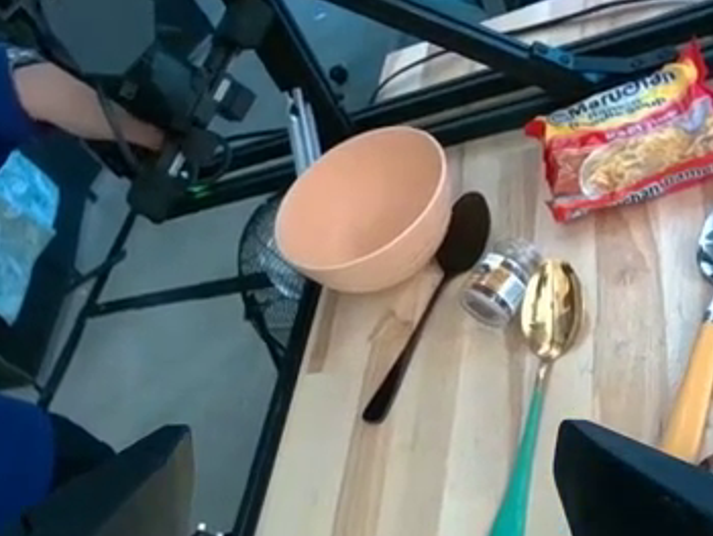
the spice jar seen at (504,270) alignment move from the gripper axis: right: 0.110 m / down: 0.056 m
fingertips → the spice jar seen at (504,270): 0.368 m
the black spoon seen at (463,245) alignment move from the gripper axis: right: 0.097 m / down: 0.055 m
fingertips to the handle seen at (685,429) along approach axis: 0.231 m
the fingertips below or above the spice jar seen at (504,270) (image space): below
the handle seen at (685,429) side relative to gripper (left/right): right
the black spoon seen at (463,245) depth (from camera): 0.524 m
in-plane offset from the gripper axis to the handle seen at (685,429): right: 0.189 m / down: 0.117 m
